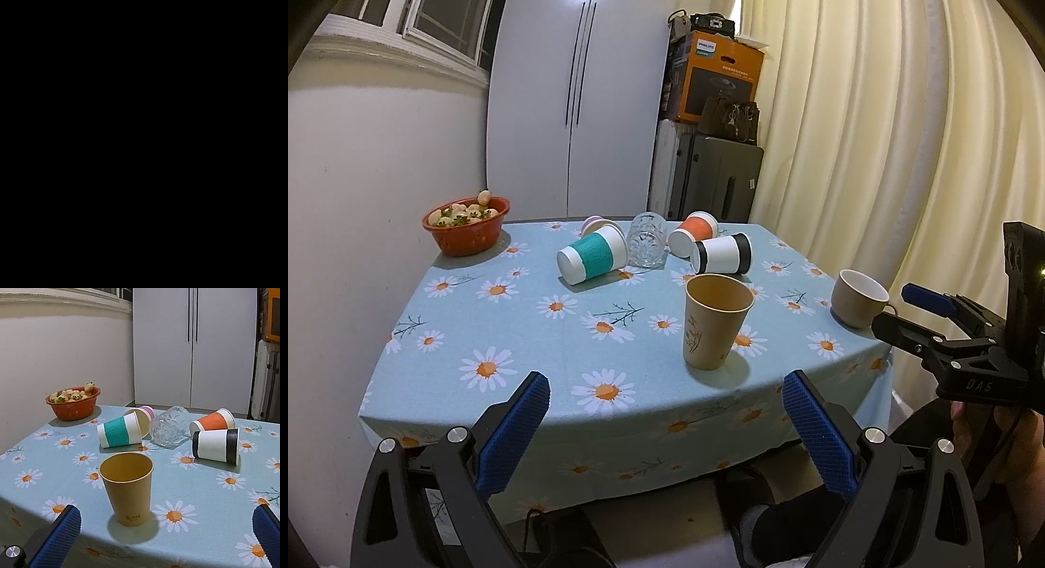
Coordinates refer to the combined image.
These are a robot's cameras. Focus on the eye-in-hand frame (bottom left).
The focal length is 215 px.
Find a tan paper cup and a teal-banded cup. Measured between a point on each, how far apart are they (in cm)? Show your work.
Tan paper cup: pixel (127, 492), depth ~ 24.8 cm
Teal-banded cup: pixel (121, 434), depth ~ 45.2 cm
Offset across the image ~ 9.7 cm
Depth offset = 45.2 - 24.8 = 20.4 cm
Distance = sqrt(offset across the image**2 + depth offset**2) = sqrt(9.7**2 + 20.4**2) = 22.6 cm
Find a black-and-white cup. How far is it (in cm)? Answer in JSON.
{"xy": [215, 445], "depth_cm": 40.0}
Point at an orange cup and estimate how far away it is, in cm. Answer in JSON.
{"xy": [212, 422], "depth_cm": 47.5}
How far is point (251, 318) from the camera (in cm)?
132.3
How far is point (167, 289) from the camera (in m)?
1.362
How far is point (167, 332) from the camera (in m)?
1.543
